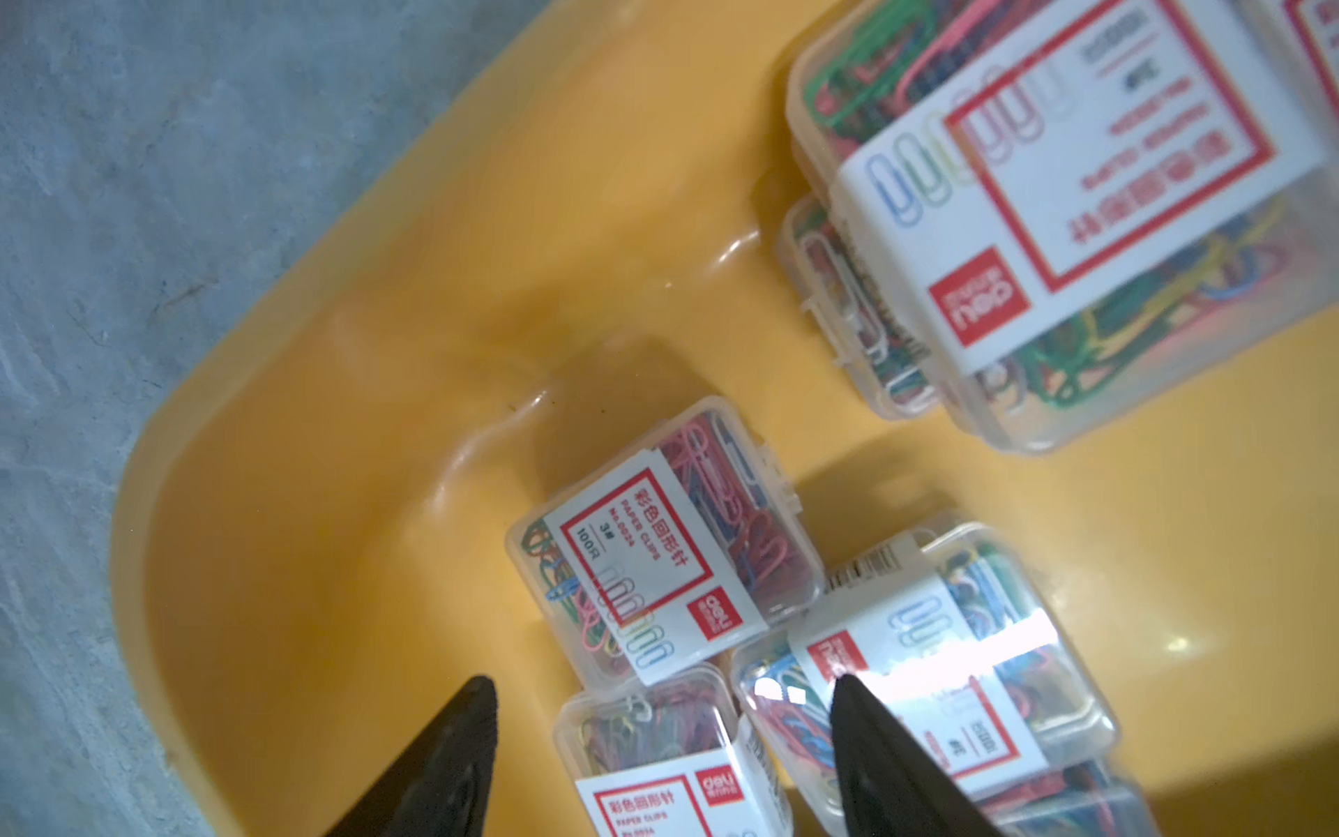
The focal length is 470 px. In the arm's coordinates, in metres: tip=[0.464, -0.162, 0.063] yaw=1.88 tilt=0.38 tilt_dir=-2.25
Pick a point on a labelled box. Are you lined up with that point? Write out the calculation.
Labelled box: at (653, 739)
Where the gripper would land: (682, 625)
Error right in the image: about -0.007 m
Error up in the image: about -0.032 m
Image right, in the arm's axes = (cos(yaw), sin(yaw)) = (cos(1.88), sin(1.88)) = (-0.304, 0.953)
Image up, in the arm's axes = (-sin(yaw), cos(yaw)) = (-0.953, -0.304)
Move = error right * image right + error up * image up = -0.007 * (-0.304, 0.953) + (-0.032) * (-0.953, -0.304) = (0.033, 0.003) m
New position = tip + move = (0.464, -0.162) + (0.033, 0.003) = (0.497, -0.159) m
Length of the move = sqrt(0.033^2 + 0.003^2) = 0.033 m
Lined up (within 0.02 m)? 0.033 >= 0.02, so no
